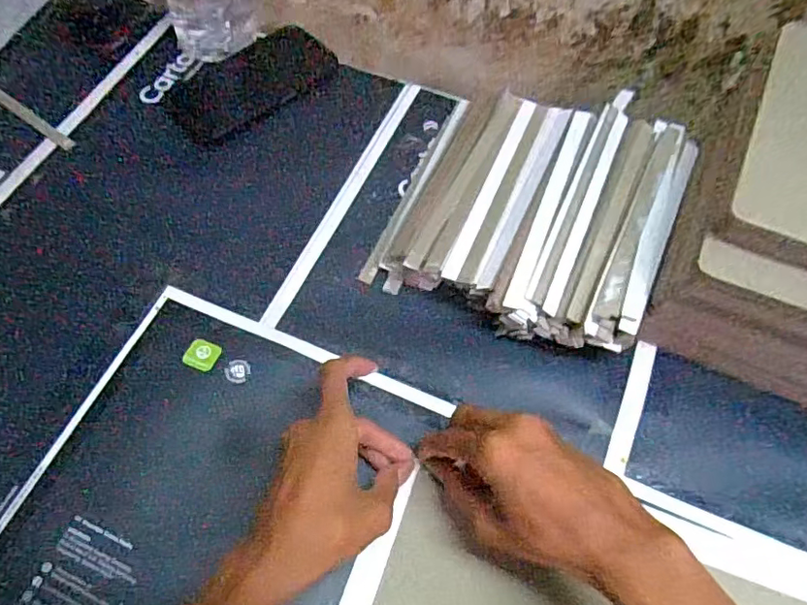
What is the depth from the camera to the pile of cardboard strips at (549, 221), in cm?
46.7
